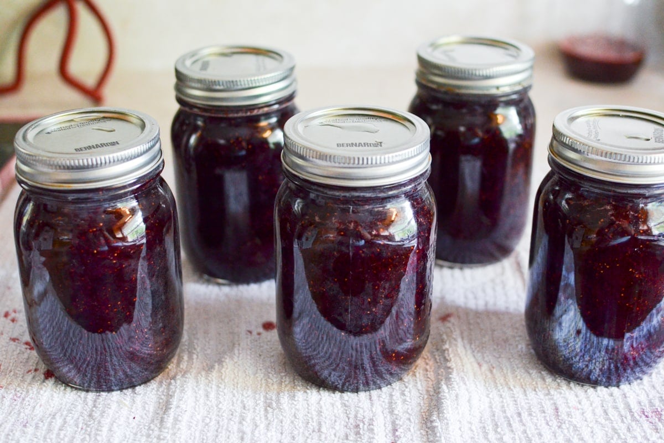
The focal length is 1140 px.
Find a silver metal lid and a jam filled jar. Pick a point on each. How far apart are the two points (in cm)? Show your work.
Silver metal lid: at (356, 146), depth ≈ 55.4 cm
Jam filled jar: at (354, 246), depth ≈ 55.1 cm
Offset in the image plane ≈ 4.8 cm
Depth offset = 55.4 - 55.1 = 0.3 cm
Total distance = √(offset in the image plane² + depth offset²) = √(4.8² + 0.3²) = 4.8 cm
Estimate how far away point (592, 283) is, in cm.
57.1
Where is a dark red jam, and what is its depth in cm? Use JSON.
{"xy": [102, 282], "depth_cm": 56.1}
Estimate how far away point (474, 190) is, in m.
0.69
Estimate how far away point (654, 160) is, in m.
0.54
